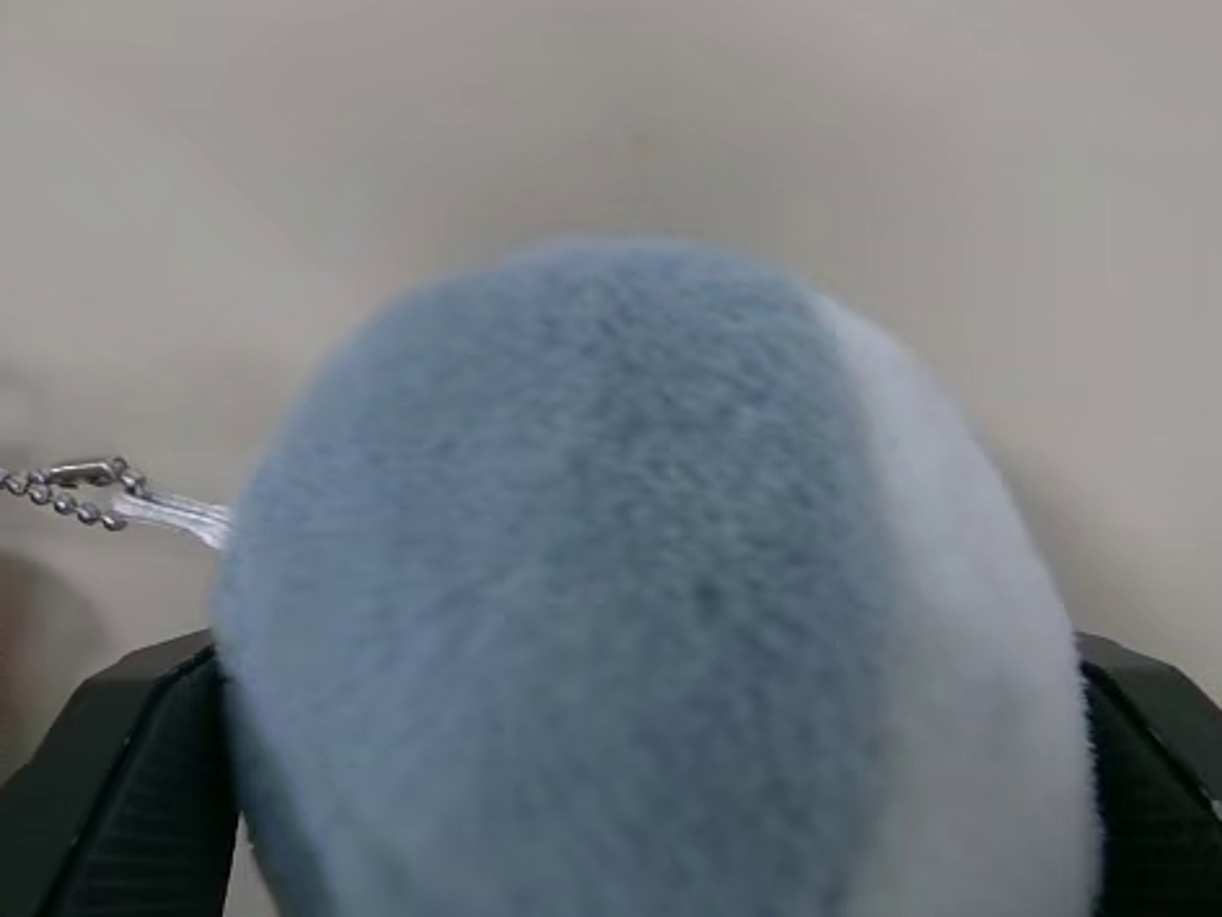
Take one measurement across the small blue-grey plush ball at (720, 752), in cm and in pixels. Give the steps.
Real size ≈ 6.4 cm
Edge pixels: (269, 882), (1077, 650)
Size in pixels = √((1077 - 269)² + (882 - 650)²) = 841 px
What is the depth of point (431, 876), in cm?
6.6
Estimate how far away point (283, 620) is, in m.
0.079
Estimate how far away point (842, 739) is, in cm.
6.2
